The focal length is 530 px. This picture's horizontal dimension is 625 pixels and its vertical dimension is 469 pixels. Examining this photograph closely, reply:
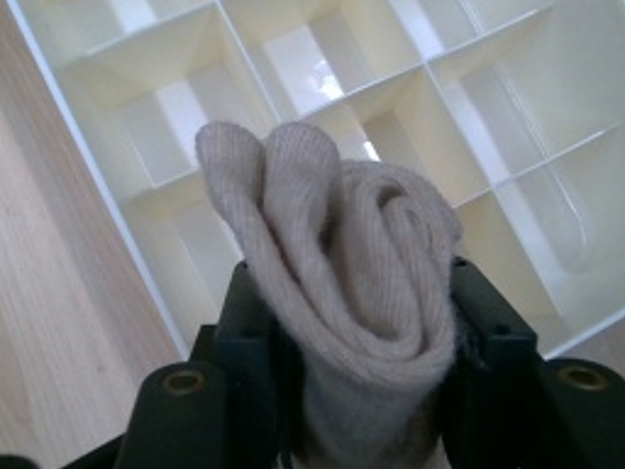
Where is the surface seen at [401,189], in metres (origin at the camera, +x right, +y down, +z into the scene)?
(0.014, -0.007, 0.087)

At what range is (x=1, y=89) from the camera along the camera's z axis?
246 millimetres

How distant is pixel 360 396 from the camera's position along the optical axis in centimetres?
7.3

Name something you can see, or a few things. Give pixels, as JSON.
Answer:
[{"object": "rolled beige sock", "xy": [343, 294]}]

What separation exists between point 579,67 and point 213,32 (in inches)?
6.23

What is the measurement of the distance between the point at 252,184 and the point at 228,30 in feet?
0.511

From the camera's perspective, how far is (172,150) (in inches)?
9.70

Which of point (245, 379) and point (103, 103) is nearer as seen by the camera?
point (245, 379)

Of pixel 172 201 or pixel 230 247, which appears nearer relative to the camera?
pixel 172 201

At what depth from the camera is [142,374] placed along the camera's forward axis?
234 mm

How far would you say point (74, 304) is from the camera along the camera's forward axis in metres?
0.235

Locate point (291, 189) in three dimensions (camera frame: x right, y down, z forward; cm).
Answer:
(-0.3, -0.7, 8.0)

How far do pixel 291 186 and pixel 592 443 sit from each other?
50mm

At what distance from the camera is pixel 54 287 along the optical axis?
235 mm

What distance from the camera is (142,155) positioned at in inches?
9.63

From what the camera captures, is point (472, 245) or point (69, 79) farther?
point (472, 245)

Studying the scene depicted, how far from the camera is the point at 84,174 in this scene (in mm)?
244

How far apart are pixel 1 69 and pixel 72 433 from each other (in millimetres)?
170
